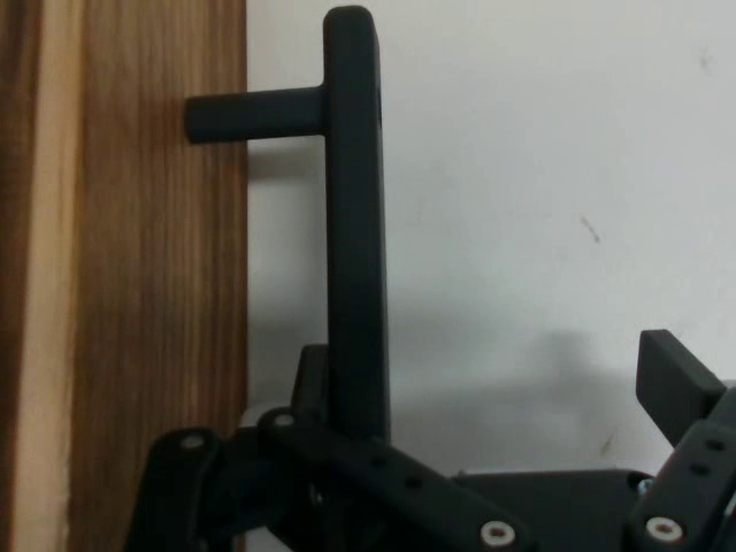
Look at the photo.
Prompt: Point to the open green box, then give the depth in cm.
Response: This photo doesn't show any open green box.

